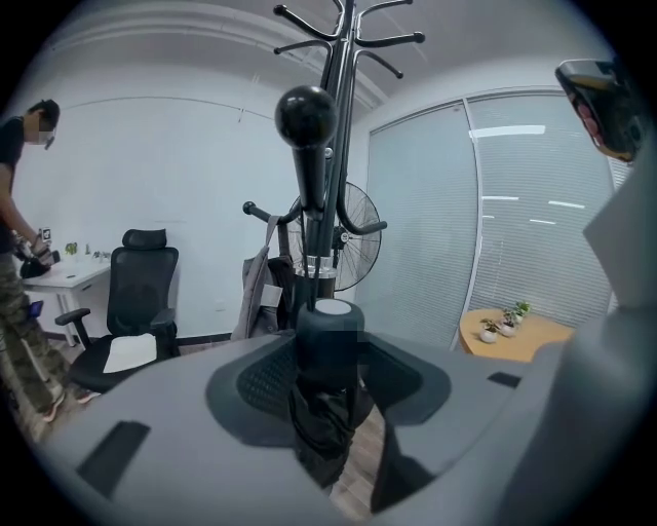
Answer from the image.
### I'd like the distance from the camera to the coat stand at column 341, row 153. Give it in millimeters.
That's 158 mm.

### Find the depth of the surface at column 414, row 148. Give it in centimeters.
Roughly 113.9 cm.

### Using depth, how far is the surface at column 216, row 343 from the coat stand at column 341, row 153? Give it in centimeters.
roughly 172.8 cm

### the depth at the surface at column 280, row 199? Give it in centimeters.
135.1 cm or so.

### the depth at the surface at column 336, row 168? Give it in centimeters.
The surface at column 336, row 168 sits about 15.5 cm away.

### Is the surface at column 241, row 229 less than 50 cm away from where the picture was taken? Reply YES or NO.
NO

